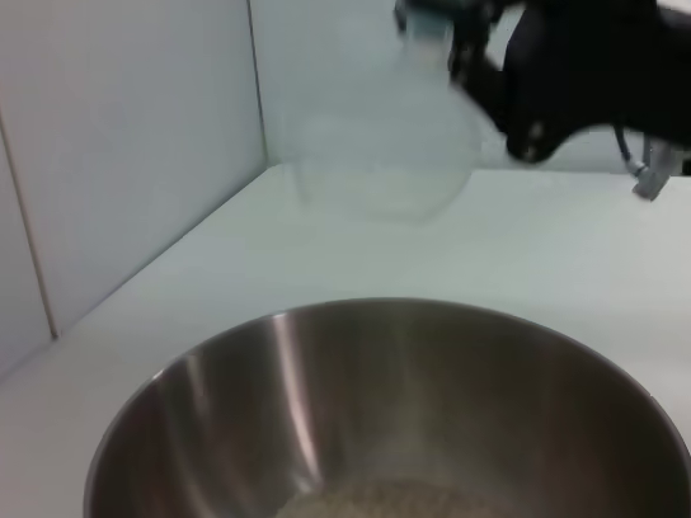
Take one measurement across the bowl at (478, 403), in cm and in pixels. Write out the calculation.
Actual size ≈ 21.0 cm
Edge pixels: (122, 408), (661, 408)
Size in the image = 661 - 122 = 539 px
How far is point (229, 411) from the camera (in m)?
0.37
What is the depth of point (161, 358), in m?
0.53
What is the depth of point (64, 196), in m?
0.57
